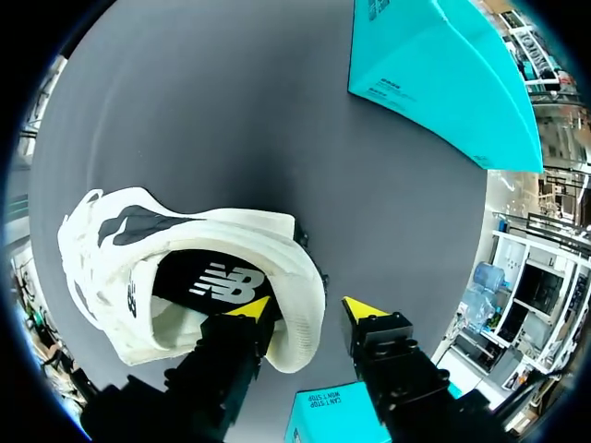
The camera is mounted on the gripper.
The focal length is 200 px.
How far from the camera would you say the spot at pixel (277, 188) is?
~17.0 cm
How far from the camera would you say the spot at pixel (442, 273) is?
~25.1 cm
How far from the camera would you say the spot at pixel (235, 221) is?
~15.3 cm
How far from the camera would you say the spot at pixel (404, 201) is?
~20.5 cm
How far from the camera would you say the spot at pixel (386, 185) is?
~19.6 cm
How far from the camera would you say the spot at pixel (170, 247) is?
~8.0 cm
